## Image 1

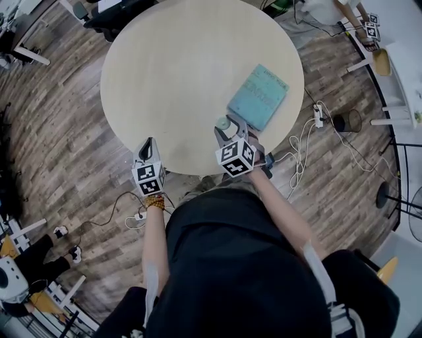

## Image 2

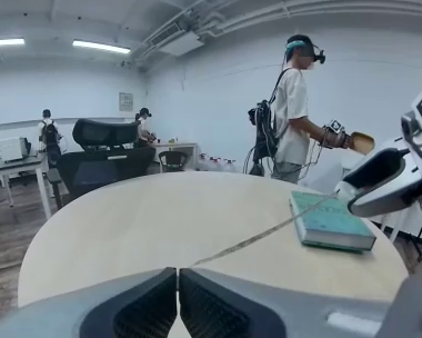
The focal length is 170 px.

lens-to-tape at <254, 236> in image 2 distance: 0.37 m
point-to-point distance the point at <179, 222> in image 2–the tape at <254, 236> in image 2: 0.18 m
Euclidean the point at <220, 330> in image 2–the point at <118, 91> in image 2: 4.97 m
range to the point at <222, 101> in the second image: 3.10 m
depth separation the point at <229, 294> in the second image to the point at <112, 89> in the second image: 3.64 m
